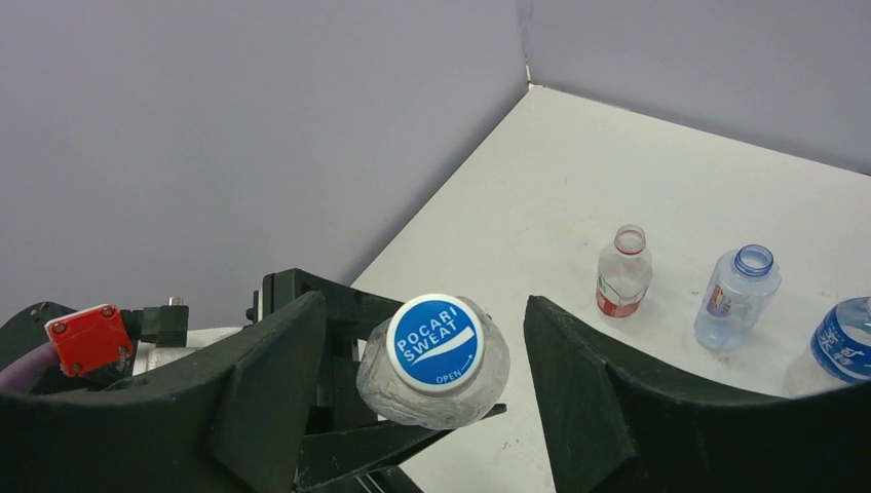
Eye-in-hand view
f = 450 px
For horizontal centring in the image, the bottle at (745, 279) has to move to the left.
If the pale-blue label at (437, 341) were picked up and set down at the bottle, it would have traveled across the image to the right.
the depth move for the pale-blue label to reach the bottle, relative to the camera, is farther
